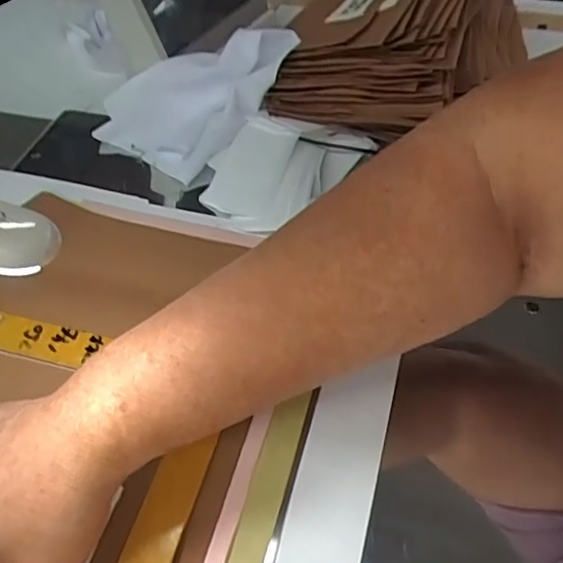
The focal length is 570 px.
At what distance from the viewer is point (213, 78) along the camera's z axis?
1.502ft

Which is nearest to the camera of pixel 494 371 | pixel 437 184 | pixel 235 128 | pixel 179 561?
pixel 437 184

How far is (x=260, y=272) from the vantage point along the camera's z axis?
0.824 ft

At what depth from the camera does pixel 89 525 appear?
24.5 centimetres

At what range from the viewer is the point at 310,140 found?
1.431ft

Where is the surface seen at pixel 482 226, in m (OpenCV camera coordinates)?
(0.082, -0.023, 0.233)

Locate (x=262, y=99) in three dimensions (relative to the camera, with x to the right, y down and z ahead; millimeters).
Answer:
(-16, -145, 454)

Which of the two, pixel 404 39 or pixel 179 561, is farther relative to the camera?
pixel 404 39

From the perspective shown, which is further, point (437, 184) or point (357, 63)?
point (357, 63)

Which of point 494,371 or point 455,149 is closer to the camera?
point 455,149

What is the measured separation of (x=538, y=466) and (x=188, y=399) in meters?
0.30

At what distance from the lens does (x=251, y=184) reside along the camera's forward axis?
16.91 inches

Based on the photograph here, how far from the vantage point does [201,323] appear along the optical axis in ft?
0.81

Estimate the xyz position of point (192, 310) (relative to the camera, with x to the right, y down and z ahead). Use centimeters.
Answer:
(-4.0, 1.3, 25.5)

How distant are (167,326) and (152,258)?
0.465 ft

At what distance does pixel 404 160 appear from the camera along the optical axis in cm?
24.2

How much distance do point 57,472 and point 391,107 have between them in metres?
0.34

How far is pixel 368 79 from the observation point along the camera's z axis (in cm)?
43.6

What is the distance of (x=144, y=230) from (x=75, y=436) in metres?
0.20

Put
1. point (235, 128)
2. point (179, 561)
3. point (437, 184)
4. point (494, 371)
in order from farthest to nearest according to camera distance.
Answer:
point (235, 128), point (494, 371), point (179, 561), point (437, 184)

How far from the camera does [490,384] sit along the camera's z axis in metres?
0.40

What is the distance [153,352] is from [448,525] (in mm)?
561

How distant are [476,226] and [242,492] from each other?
175mm
